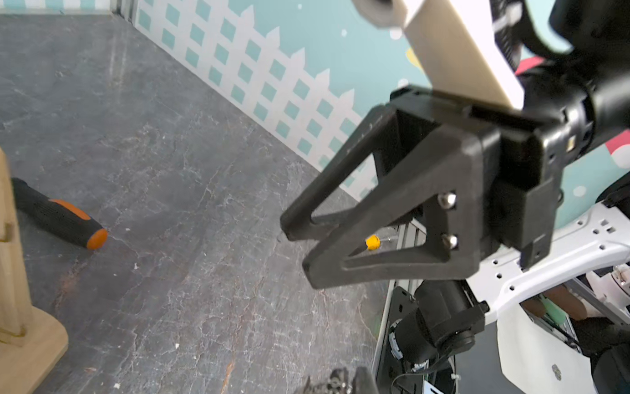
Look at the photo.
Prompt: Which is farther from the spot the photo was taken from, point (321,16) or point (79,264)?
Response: point (321,16)

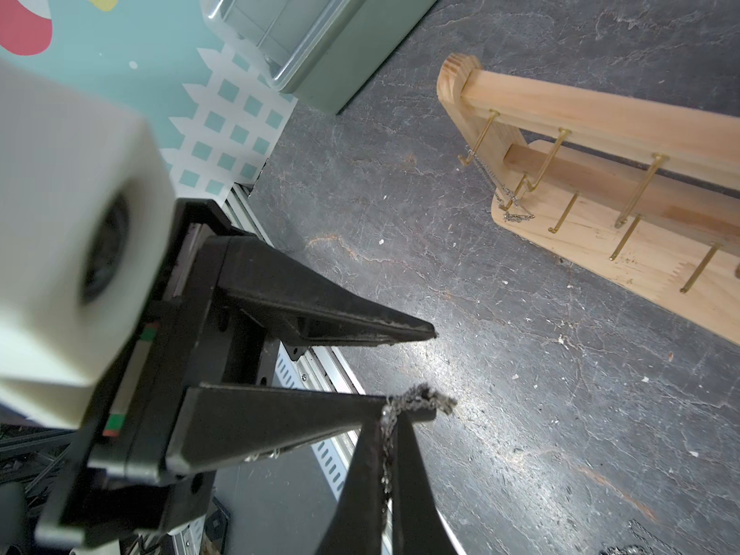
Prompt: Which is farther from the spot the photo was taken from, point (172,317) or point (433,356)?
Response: point (433,356)

